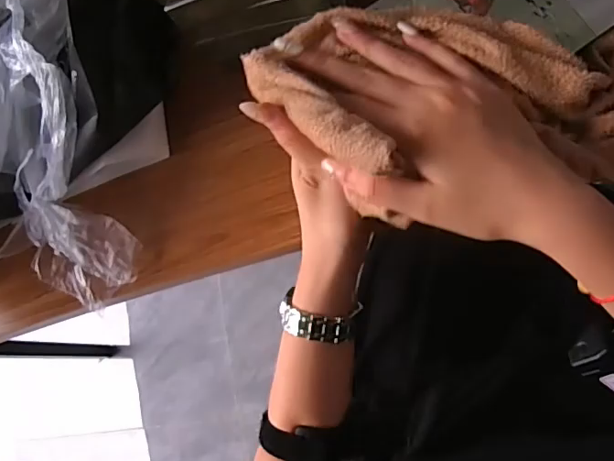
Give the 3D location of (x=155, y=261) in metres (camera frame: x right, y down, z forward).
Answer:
(-0.116, 0.020, 0.419)

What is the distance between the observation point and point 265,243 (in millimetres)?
396

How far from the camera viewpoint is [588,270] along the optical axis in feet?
0.919

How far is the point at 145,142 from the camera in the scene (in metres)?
0.420

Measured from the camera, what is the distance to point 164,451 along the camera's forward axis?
1.189 m

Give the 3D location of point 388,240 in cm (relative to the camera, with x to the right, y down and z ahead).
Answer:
(9.5, 1.2, 65.0)

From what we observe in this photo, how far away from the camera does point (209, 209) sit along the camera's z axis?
1.350 ft

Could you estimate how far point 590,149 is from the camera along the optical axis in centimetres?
31.9

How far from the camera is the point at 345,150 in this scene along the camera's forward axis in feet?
0.936

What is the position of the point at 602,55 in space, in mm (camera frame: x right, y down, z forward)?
(194, -127, 334)

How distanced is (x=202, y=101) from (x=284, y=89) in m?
0.136

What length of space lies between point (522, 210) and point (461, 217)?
32mm

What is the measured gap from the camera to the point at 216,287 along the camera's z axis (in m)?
1.214

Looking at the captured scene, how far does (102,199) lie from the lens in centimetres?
44.7
